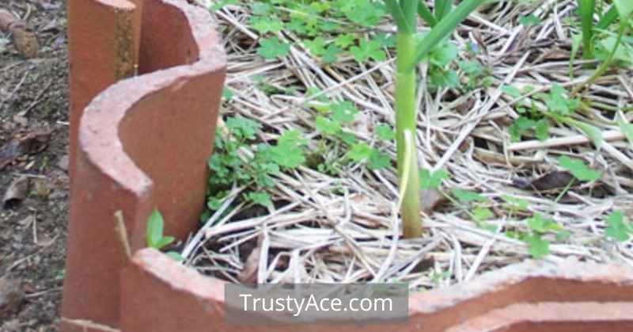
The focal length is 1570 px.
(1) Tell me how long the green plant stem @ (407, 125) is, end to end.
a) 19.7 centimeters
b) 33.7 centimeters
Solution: a)
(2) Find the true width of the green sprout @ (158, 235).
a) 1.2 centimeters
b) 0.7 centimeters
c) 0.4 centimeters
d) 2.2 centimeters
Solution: d)
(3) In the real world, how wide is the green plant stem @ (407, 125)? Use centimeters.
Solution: 2.0 centimeters
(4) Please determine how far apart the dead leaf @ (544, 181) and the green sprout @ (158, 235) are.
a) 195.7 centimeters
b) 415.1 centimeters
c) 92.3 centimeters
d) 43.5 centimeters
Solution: d)
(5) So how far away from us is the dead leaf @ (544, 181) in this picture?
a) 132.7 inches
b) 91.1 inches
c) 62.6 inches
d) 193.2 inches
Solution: c)
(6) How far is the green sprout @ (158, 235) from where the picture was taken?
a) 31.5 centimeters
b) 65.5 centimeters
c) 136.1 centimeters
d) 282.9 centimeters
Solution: c)
